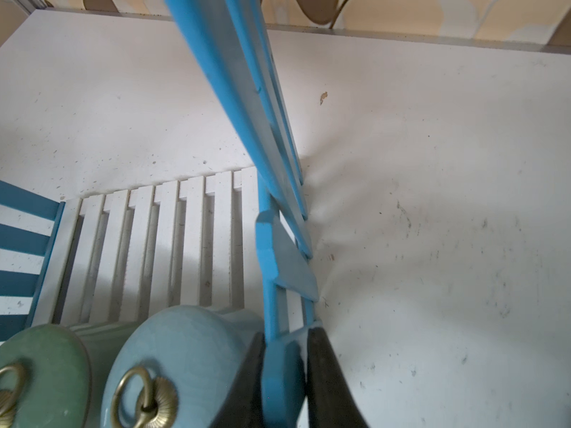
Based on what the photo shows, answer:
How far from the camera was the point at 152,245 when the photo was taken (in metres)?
0.268

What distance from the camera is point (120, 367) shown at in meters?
0.122

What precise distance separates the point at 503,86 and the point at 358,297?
0.282 m

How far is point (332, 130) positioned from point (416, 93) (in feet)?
0.359

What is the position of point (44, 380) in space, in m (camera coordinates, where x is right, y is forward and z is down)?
(-0.134, 0.136, 0.086)

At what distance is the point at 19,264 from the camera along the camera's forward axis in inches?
11.43

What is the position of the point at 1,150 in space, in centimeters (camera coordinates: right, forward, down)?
(-43.3, 36.7, -9.1)

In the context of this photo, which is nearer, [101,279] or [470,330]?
[470,330]

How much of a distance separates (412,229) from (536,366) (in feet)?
0.423

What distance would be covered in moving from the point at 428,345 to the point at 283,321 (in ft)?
0.582

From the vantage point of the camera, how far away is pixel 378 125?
0.914 ft

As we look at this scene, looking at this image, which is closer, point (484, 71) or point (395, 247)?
point (395, 247)

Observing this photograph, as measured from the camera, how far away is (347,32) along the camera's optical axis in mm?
339

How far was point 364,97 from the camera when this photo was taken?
29.7 cm

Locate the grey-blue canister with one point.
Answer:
(175, 355)

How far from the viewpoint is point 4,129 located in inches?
15.11

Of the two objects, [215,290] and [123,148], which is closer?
[215,290]

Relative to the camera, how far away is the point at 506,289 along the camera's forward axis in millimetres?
206
